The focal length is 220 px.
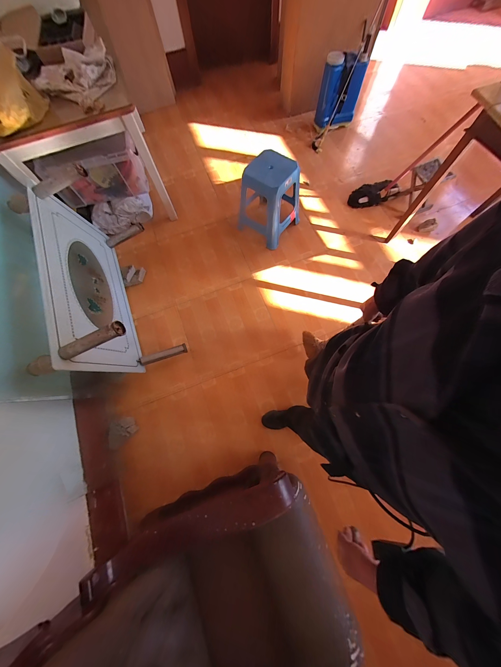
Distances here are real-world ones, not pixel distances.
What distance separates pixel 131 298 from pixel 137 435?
35.67 inches

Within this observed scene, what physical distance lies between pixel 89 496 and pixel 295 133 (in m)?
2.918

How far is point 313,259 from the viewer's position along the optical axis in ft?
5.359

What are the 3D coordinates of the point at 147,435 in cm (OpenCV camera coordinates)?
(-61.8, 61.1, 133.2)

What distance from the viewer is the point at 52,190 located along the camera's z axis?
111.1 centimetres

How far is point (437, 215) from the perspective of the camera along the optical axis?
181.1 centimetres

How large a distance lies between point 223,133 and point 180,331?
5.779ft

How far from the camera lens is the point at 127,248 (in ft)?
5.558

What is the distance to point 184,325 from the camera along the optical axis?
150.5 centimetres

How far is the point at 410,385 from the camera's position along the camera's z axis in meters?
0.227

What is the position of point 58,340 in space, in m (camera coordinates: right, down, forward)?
(-0.801, 0.029, 0.925)

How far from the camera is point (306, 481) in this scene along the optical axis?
46.98 inches

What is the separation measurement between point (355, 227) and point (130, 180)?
5.496 feet

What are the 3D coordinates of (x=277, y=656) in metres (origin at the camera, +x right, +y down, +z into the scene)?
(0.093, 1.114, 0.764)

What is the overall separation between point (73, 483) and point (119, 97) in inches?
78.21

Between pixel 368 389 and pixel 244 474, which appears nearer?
pixel 368 389

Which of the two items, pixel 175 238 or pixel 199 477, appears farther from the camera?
pixel 175 238

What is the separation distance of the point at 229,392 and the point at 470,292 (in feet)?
4.246

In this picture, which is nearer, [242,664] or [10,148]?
[242,664]

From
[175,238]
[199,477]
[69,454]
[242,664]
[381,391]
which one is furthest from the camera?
[175,238]

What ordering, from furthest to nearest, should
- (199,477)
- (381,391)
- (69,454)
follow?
(199,477)
(69,454)
(381,391)

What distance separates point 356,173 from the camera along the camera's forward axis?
1880mm

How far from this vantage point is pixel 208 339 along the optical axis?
4.848ft
